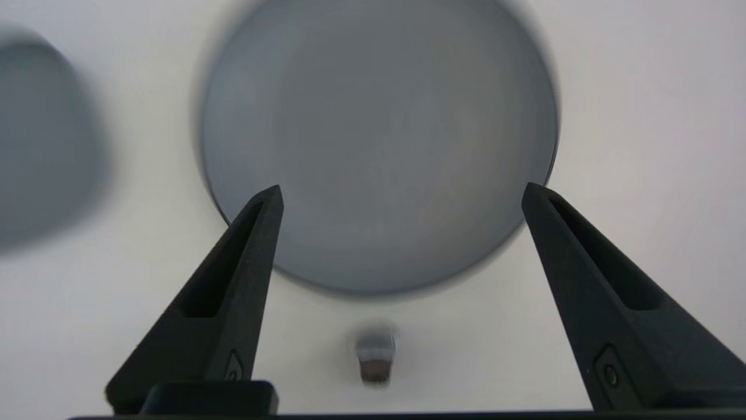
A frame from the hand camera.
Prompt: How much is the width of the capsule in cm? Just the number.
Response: 2.5

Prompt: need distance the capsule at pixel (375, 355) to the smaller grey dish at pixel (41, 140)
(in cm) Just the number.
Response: 28.0

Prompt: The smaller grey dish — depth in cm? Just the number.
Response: 26.7

